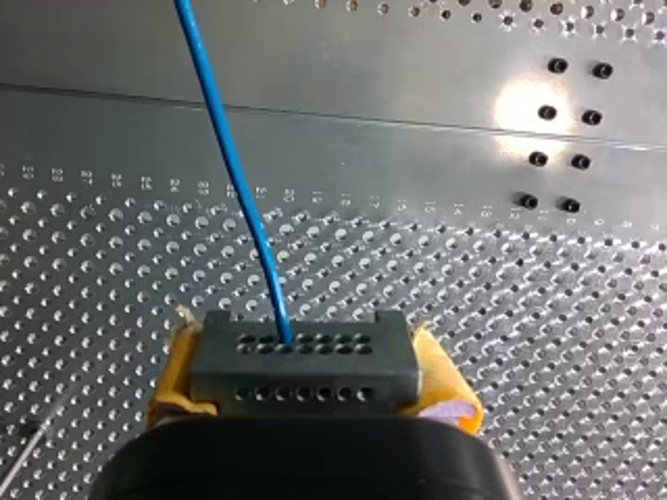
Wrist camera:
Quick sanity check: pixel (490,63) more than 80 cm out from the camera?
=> No
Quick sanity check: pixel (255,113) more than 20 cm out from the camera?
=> Yes
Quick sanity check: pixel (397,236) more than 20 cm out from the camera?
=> Yes
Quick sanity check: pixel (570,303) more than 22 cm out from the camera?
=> Yes
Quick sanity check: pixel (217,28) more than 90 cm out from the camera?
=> No
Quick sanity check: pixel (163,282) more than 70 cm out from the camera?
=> No
